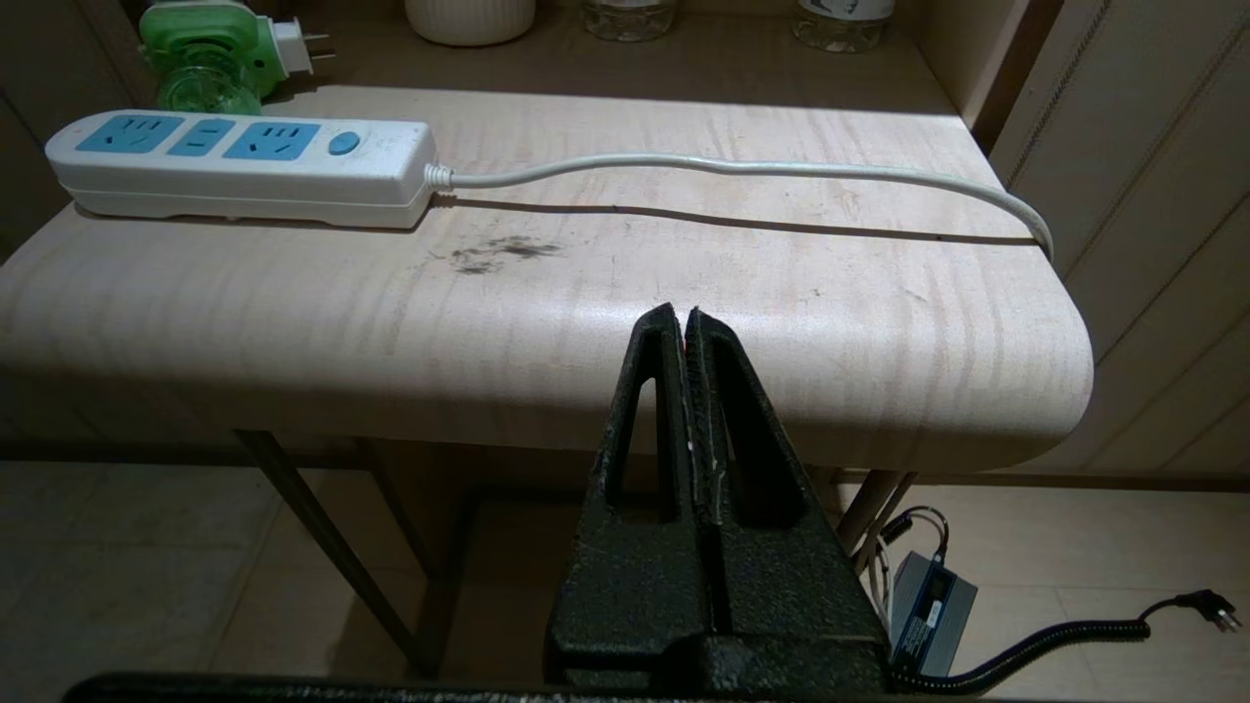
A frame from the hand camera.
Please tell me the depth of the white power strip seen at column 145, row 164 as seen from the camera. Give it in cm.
29.2 centimetres
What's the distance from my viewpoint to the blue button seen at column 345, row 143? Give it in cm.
29.4 centimetres
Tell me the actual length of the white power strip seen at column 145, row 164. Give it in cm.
16.7 centimetres
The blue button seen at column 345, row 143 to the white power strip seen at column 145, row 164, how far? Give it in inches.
3.7 inches
